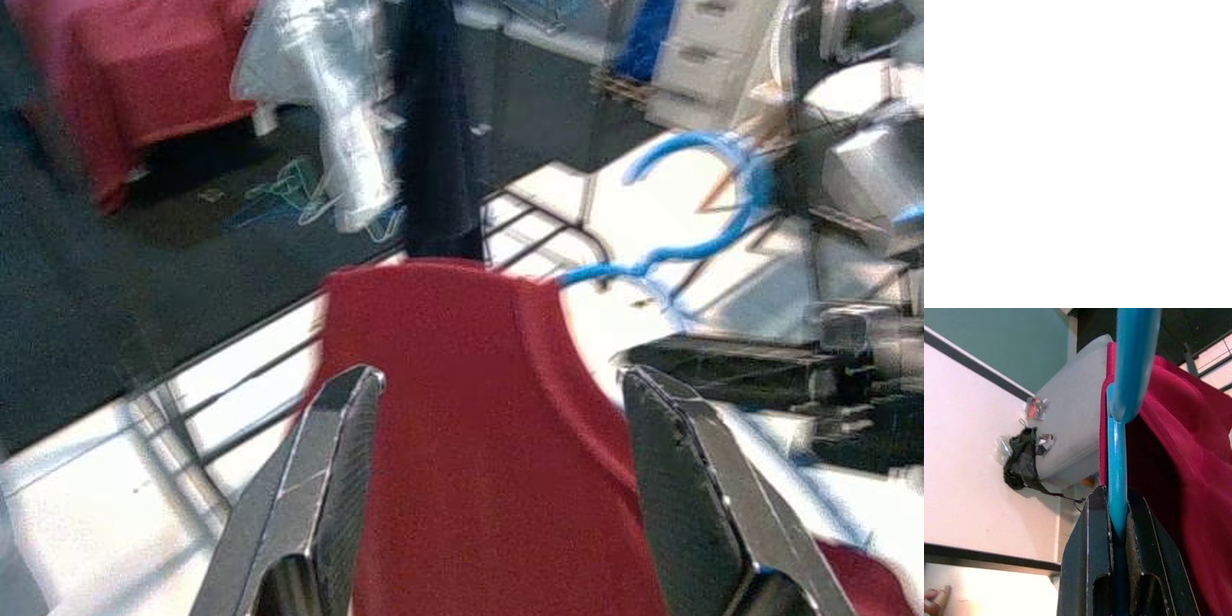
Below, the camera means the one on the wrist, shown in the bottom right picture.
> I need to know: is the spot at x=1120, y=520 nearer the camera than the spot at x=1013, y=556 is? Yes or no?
Yes.
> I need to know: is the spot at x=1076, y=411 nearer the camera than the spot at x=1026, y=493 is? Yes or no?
Yes.
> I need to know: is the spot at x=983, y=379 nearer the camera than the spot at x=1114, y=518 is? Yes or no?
No.
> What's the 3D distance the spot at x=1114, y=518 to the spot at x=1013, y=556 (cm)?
About 105.2 cm.
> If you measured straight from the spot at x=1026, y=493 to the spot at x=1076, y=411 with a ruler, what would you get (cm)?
About 46.6 cm.
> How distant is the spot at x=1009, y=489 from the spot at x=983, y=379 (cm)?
About 54.7 cm.
